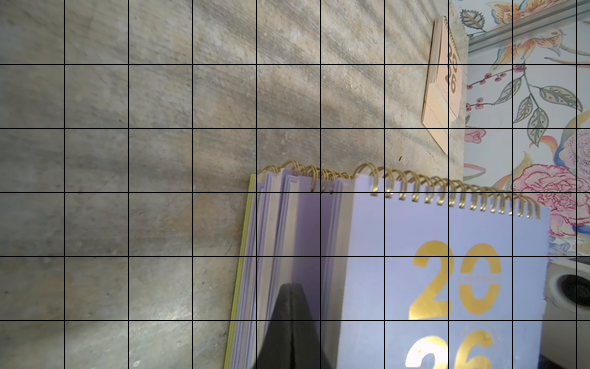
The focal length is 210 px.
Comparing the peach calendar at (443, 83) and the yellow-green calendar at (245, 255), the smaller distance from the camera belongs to the yellow-green calendar.
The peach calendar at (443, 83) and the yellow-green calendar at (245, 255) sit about 47.5 cm from each other.
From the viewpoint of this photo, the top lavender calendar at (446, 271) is 12.0 cm away.
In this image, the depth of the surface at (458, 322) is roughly 12.7 cm.
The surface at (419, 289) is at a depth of 11.3 cm.
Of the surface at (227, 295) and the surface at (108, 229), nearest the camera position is the surface at (108, 229).
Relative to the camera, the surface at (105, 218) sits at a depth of 10.3 cm.
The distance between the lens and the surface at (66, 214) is 9.4 cm.
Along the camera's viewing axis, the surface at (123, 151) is 10.7 cm out.
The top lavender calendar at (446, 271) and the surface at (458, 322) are 3.6 cm apart.
